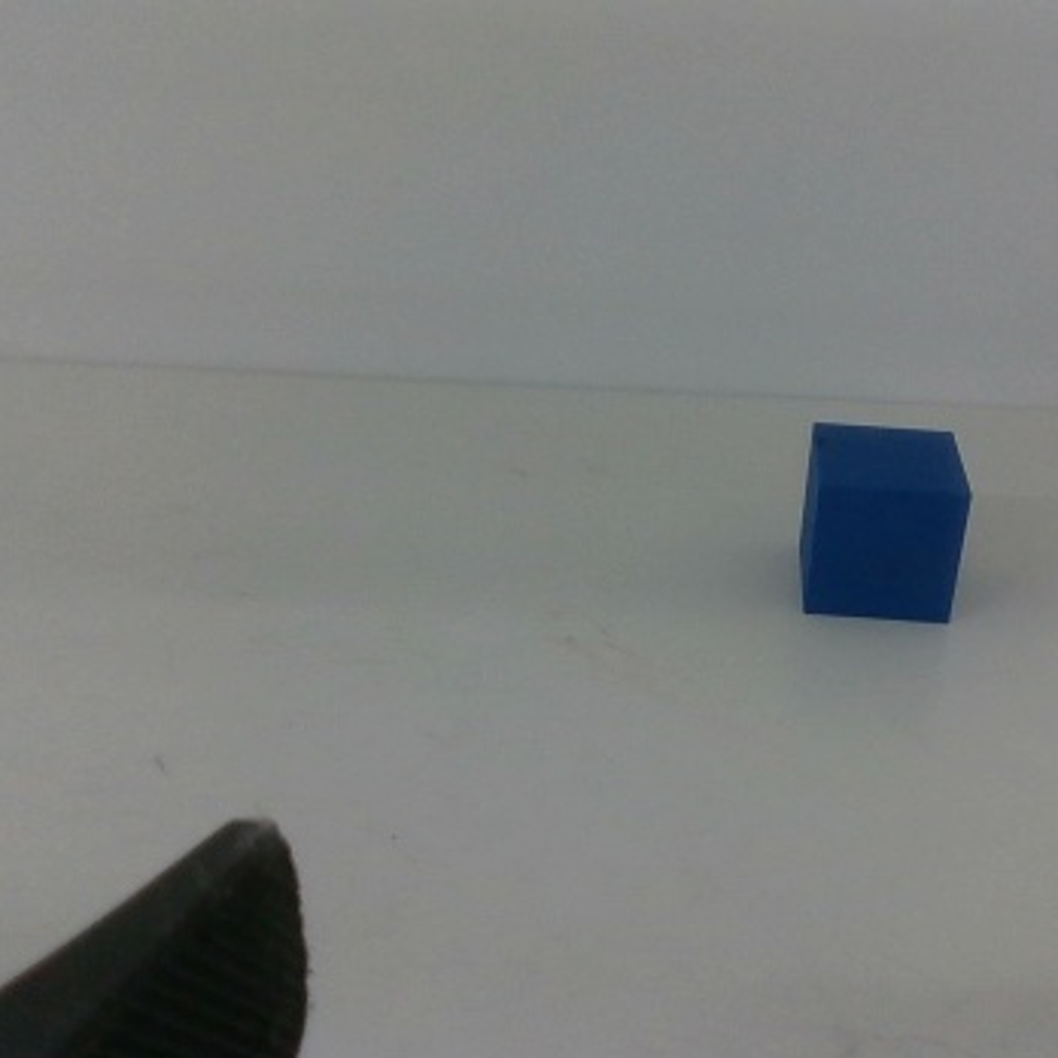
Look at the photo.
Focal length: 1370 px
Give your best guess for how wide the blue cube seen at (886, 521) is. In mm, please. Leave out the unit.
52
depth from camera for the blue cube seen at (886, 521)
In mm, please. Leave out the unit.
451
